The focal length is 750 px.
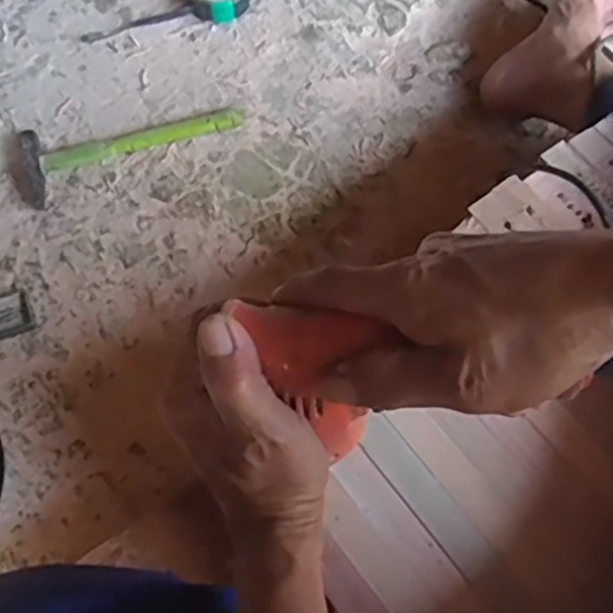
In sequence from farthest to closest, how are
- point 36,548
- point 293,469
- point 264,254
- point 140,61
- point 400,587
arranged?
point 140,61
point 264,254
point 36,548
point 400,587
point 293,469

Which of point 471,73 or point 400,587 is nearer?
point 400,587

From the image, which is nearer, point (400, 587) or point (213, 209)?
point (400, 587)

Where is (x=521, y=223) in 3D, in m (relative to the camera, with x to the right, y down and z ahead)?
(0.179, -0.069, 0.621)

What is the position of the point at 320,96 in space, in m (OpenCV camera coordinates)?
(0.016, -0.234, 0.832)

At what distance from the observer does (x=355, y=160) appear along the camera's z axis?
0.805 m

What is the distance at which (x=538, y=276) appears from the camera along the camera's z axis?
0.281 metres

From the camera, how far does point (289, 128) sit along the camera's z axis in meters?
0.817

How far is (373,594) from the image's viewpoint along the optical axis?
0.519 meters

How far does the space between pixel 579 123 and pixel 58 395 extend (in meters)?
0.564

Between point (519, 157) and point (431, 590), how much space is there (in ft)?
1.623

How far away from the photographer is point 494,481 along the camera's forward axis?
0.547 m

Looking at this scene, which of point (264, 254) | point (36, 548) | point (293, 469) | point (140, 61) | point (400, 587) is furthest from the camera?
point (140, 61)

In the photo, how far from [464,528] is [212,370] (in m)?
0.288

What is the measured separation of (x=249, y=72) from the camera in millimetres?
842

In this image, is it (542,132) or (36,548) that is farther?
(542,132)

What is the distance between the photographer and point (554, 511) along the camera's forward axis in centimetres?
53.8

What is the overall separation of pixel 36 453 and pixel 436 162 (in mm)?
503

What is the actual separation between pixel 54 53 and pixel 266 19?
0.812 feet

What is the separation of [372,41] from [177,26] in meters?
0.227

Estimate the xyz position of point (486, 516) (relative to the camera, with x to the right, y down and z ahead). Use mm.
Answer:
(129, 151, 537)

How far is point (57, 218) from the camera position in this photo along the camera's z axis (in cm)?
78.7

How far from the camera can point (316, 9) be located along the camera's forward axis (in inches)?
34.44
